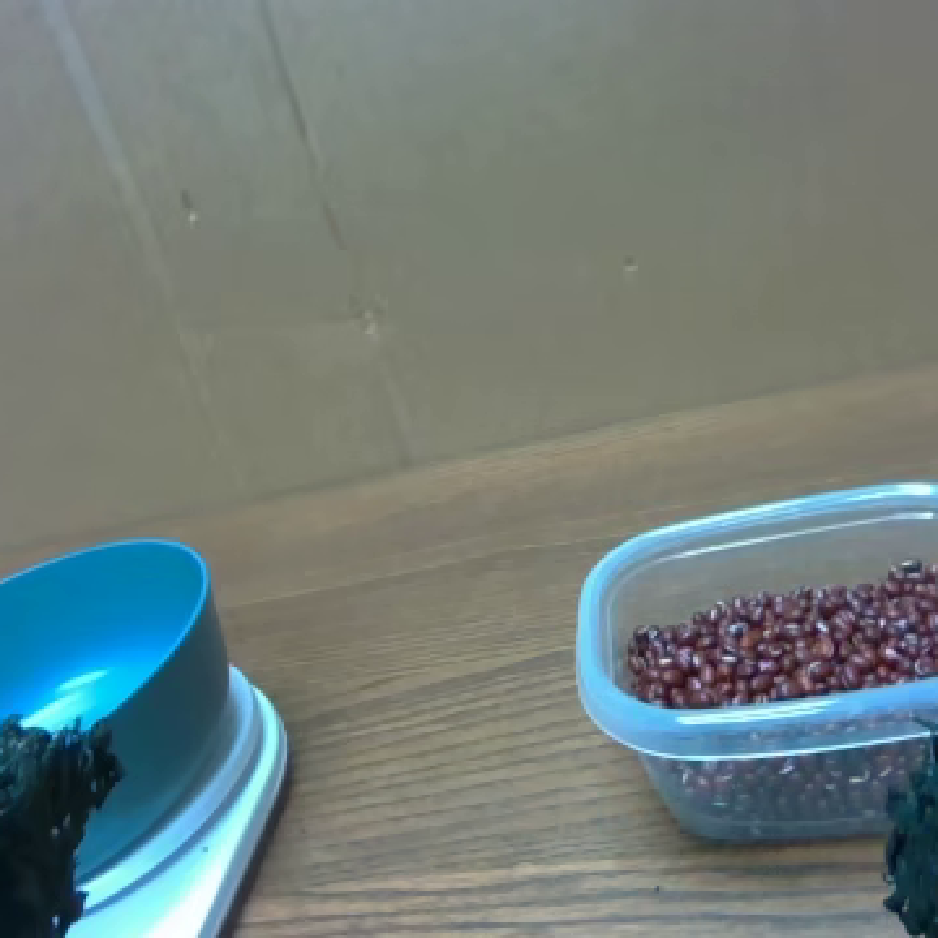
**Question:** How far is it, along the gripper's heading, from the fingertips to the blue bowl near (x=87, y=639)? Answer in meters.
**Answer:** Around 0.259 m to go.

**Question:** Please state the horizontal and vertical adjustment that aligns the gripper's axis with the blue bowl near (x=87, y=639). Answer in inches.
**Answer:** It's 8.0 in to the left and 6.8 in down in the gripper's frame.

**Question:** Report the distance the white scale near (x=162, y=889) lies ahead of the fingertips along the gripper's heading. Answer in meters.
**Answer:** Looks like 0.143 m.

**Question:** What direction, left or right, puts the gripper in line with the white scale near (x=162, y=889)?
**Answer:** Easy: left.

